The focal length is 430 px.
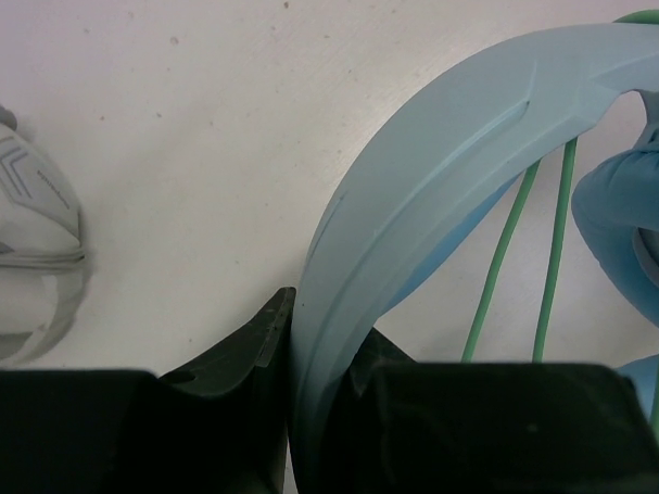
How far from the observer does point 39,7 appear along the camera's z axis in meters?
0.387

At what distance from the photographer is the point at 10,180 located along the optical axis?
1.026 feet

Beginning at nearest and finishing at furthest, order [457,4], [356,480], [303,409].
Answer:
[356,480] < [303,409] < [457,4]

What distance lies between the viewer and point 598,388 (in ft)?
0.109

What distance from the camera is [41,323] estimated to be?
1.286ft

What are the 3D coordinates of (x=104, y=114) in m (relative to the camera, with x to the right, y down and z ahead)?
(-0.208, -0.122, 0.390)

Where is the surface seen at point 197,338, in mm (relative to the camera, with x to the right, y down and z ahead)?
(-125, 86, 399)

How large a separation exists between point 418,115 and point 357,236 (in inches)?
1.19

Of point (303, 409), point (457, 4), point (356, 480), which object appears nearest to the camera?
point (356, 480)

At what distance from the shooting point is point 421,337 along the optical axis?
399 millimetres

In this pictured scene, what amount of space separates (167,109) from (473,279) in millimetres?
326

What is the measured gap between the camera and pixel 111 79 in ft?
1.278

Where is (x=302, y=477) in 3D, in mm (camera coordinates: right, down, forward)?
(-6, 53, 96)

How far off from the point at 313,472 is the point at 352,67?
0.366 metres

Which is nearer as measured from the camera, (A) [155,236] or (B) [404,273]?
(B) [404,273]

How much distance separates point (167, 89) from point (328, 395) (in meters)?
0.379

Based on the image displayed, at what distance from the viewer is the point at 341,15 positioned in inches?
15.28

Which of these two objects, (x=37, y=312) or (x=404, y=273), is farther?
(x=37, y=312)

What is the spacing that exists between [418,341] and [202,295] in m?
0.208

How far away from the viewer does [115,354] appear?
399mm

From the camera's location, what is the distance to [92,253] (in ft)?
1.296

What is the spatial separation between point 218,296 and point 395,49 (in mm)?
282

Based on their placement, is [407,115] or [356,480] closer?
[356,480]
